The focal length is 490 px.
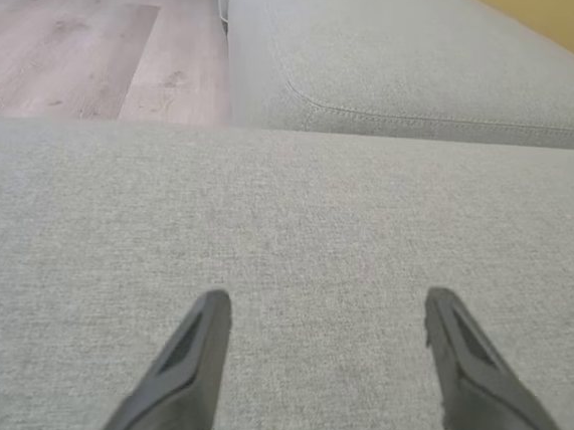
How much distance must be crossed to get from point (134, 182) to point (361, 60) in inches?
15.76

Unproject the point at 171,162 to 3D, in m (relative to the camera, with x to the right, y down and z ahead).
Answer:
(-0.064, -0.029, 0.283)

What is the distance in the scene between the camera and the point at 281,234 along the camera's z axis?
0.737 ft

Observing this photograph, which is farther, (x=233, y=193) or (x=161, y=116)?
(x=161, y=116)

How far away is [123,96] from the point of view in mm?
1307

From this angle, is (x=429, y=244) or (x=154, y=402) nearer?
(x=154, y=402)

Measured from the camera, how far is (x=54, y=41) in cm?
160.9

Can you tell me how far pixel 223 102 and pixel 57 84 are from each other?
42.3cm

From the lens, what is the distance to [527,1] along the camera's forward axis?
1050mm

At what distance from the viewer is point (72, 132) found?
314 millimetres

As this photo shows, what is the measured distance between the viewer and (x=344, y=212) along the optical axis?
0.246 metres

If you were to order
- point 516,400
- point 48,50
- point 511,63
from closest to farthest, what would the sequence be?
point 516,400, point 511,63, point 48,50

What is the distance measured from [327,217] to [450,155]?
5.70 inches

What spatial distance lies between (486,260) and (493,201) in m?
0.066

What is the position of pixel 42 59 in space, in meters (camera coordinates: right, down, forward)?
(-0.682, -0.433, 1.465)

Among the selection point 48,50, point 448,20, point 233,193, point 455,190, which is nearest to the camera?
point 233,193

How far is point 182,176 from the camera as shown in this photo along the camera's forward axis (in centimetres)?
26.7

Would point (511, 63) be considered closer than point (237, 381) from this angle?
No

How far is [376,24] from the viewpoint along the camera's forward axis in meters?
0.695

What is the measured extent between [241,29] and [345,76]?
46.4cm

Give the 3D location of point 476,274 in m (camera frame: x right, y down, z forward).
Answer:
(0.084, 0.026, 0.211)

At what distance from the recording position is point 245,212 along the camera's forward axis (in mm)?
239

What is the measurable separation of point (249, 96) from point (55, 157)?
0.429 meters
